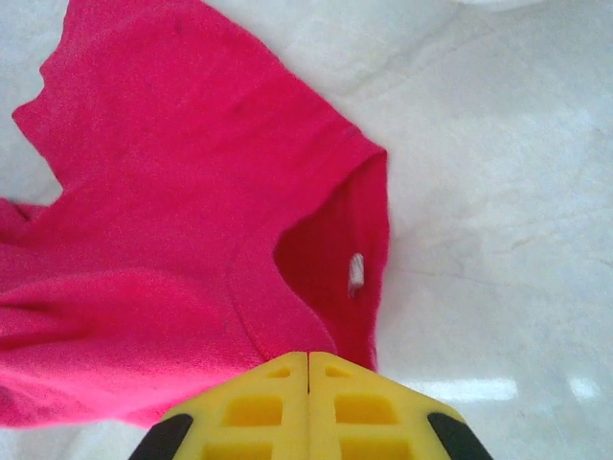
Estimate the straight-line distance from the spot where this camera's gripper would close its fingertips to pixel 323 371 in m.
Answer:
0.01

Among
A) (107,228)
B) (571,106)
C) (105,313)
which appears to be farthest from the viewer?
(107,228)

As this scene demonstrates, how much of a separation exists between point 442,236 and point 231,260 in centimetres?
13.8

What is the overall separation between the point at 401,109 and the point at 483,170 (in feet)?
0.21

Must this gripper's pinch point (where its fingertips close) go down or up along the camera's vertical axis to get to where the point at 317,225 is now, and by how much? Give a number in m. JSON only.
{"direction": "up", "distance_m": 0.039}

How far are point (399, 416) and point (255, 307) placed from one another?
16.7 cm

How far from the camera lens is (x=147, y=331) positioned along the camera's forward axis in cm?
24.1

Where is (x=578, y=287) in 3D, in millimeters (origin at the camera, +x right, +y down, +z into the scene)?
(161, 33, 217)

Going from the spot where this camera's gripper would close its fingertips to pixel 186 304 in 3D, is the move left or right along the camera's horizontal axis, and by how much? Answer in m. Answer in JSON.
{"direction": "left", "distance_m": 0.074}

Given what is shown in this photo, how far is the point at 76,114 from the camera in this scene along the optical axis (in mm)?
335

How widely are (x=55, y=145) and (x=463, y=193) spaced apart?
35.2 centimetres

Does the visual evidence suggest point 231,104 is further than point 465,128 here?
Yes

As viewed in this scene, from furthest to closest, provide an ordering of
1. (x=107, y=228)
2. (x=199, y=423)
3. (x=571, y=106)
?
1. (x=107, y=228)
2. (x=571, y=106)
3. (x=199, y=423)

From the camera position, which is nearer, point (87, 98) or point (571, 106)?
point (571, 106)

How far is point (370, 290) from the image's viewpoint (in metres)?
0.25

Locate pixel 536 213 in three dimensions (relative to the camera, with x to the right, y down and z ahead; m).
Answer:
(0.140, -0.011, 0.222)

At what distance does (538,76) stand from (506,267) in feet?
0.37

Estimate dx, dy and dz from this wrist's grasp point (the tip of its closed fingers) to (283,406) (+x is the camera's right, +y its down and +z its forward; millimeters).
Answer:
(-5, -3, -25)

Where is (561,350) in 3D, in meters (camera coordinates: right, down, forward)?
(0.155, 0.071, 0.222)

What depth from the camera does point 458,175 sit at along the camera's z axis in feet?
0.77

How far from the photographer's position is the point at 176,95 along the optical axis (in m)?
0.30

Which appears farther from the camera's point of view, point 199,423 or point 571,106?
point 571,106

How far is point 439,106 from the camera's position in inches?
9.31

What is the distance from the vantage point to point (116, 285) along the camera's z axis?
249 mm

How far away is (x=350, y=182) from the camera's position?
25.9cm

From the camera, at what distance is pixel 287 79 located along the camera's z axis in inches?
10.55

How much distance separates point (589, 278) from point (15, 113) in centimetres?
48.8
